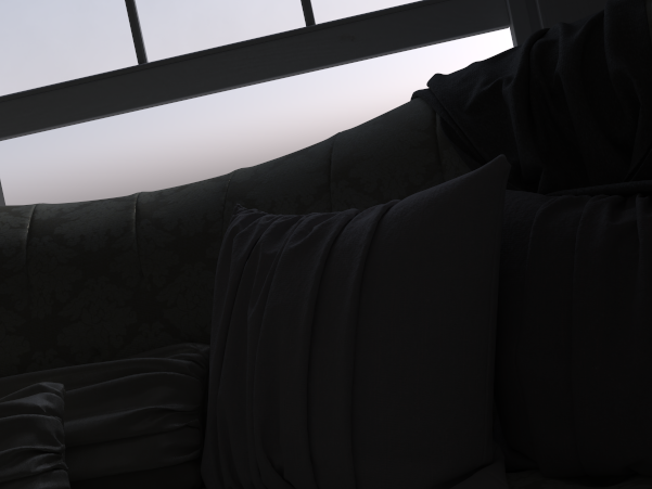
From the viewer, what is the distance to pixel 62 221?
1852 mm

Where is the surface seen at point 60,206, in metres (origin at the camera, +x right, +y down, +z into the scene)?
(-0.53, -0.08, 1.92)

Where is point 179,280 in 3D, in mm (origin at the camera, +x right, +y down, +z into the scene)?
(-260, 63, 1723)

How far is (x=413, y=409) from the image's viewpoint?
4.11ft

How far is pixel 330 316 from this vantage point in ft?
4.35

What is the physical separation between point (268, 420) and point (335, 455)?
13cm

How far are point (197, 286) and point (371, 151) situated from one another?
1.28 feet

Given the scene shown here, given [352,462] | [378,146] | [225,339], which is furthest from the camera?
[378,146]

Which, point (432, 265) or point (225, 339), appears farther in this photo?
point (225, 339)

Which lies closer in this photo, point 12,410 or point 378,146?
point 12,410

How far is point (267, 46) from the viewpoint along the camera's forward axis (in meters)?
2.31

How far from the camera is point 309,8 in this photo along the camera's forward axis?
2305mm

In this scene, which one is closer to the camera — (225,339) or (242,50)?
(225,339)

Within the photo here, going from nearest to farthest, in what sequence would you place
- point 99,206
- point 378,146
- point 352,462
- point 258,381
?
point 352,462 → point 258,381 → point 378,146 → point 99,206

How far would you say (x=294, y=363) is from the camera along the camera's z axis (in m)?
1.33

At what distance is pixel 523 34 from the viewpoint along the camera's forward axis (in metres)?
2.18

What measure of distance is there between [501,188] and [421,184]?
324mm

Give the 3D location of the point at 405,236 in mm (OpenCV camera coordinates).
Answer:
(109, -11, 1317)

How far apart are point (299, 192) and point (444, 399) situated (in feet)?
1.95

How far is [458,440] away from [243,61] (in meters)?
1.32

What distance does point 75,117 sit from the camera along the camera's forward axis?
2.38 meters

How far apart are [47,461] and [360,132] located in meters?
0.79

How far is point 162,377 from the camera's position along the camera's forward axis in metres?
1.58
